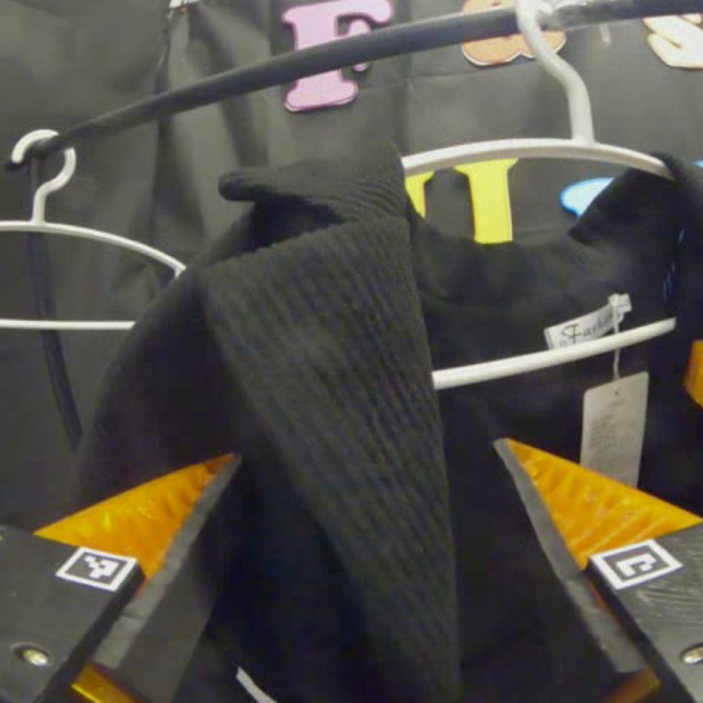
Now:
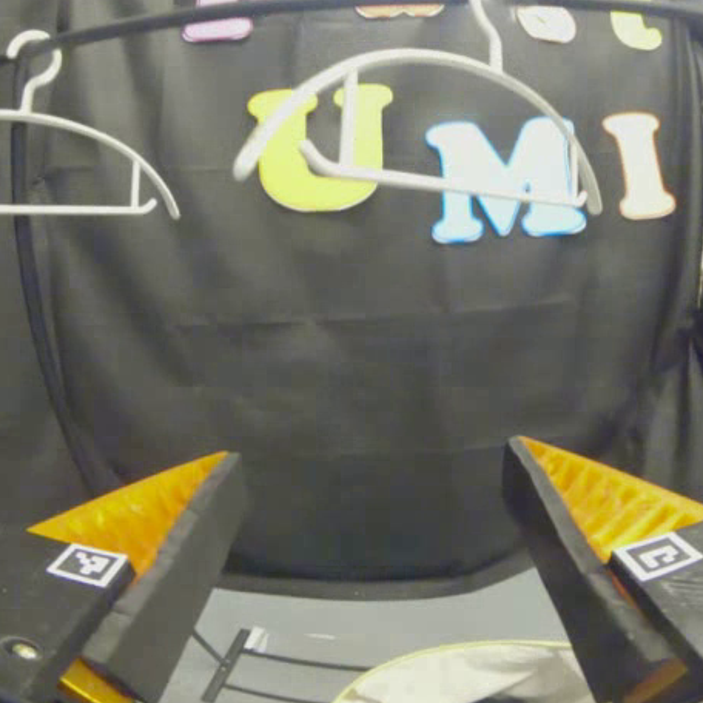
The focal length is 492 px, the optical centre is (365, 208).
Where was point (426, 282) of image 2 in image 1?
hidden
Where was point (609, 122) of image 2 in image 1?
out of view
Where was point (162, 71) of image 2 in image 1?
[266, 147]
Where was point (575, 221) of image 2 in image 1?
out of view
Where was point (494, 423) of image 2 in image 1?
hidden
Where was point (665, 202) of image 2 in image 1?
out of view
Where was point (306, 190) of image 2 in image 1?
hidden
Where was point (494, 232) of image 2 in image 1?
hidden
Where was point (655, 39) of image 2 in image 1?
out of view
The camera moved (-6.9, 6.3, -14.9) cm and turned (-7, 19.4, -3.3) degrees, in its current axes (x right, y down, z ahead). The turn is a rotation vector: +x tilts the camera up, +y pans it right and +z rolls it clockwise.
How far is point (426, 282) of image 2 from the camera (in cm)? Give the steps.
In image 1: hidden, so can't triangulate
Depth ≈ 104.5 cm
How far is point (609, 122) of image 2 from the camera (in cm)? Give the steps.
In image 1: out of view, so can't triangulate
Depth ≈ 110.4 cm
